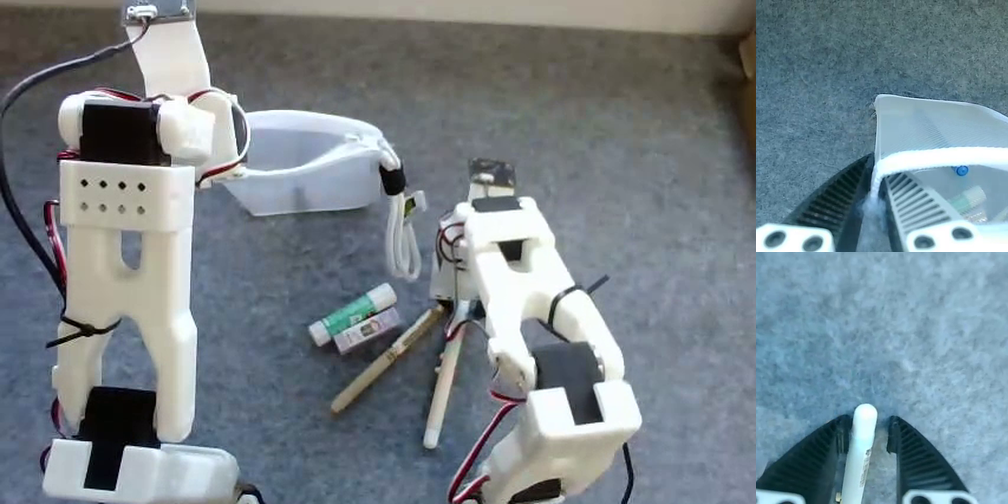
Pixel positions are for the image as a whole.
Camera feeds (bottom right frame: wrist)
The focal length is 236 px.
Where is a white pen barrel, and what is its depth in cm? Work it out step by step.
Position in the image: (860, 451)
Endpoints: (847, 452), (870, 456)
Size in pixels = √((870 − 847)² + (456 − 452)²) = 23 px
Actual size ≈ 1.1 cm
Distance from the camera = focal length × actual size / size in pixels = 236 × 1.1 / 23 = 11.3 cm
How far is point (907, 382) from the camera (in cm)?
11.1
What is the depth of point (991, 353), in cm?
10.4
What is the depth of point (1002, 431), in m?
0.122
